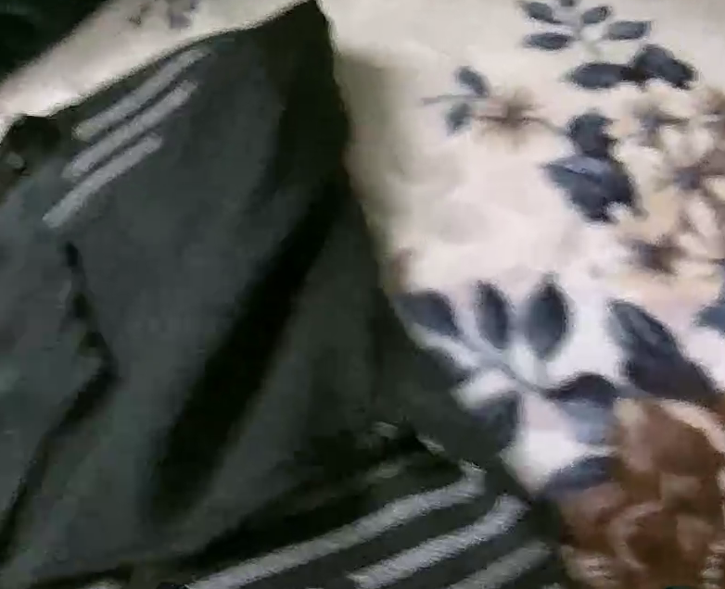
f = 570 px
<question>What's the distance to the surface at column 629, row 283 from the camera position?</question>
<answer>0.208 m.</answer>
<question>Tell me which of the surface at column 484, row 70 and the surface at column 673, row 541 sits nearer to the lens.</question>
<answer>The surface at column 673, row 541.</answer>
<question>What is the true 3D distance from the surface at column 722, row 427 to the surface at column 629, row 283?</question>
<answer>0.067 m.</answer>
